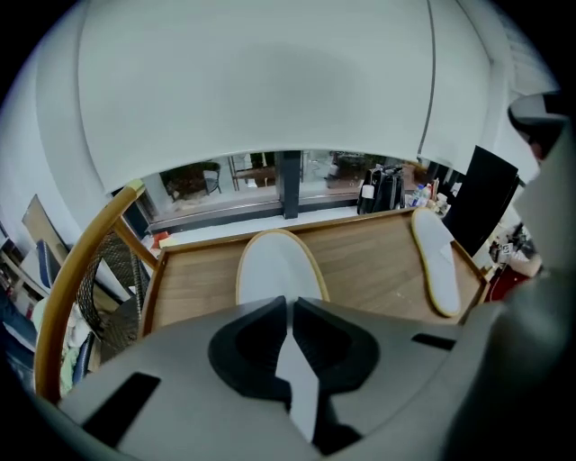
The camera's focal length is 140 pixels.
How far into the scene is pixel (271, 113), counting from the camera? Its depth is about 14.9 in.
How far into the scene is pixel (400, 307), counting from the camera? Its depth is about 6.1 in.
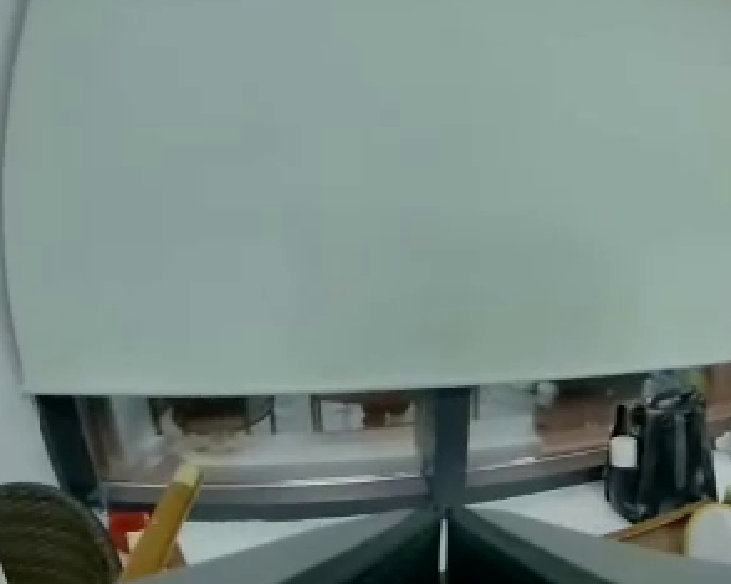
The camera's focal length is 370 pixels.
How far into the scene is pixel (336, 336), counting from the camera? Its depth is about 26.2 in.
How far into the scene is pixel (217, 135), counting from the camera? Its depth is about 24.4 in.
